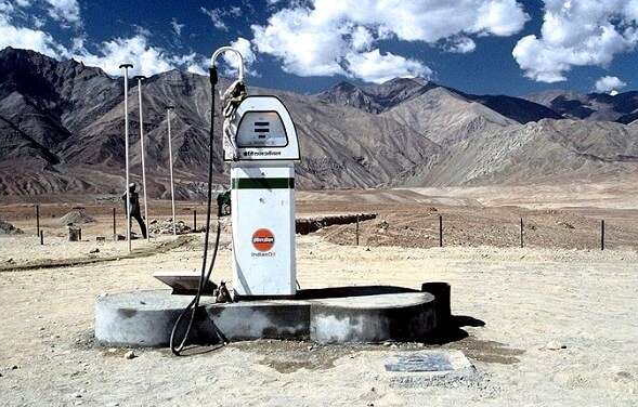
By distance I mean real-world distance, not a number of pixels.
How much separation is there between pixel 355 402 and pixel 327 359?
133 centimetres

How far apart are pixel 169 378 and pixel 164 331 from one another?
3.92 feet

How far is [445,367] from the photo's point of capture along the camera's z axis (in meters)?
6.65

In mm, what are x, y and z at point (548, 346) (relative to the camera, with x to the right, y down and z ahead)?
(2585, 1616, 7654)

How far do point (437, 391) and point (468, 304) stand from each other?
182 inches

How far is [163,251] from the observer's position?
764 inches

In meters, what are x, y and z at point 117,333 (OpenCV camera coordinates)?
(-2.34, 1.51, 7.80)

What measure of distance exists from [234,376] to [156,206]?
5876cm

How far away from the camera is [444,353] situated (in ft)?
23.5

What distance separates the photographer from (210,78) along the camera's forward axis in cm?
816

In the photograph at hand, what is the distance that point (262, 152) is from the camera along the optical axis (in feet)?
26.3

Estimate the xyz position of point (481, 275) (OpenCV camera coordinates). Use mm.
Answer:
(3374, 1497, 14088)

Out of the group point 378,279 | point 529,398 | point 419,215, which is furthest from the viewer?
point 419,215

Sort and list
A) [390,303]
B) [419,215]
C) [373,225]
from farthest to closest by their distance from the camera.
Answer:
[419,215] → [373,225] → [390,303]

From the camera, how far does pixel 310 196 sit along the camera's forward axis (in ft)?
254

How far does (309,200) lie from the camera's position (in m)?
70.8

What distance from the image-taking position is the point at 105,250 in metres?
19.6

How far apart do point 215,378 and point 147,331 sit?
1.52 m

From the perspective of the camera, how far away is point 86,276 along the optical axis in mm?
14211

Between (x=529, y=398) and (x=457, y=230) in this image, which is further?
(x=457, y=230)

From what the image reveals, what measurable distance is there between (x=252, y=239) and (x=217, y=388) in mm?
2239

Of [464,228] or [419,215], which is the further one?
[419,215]
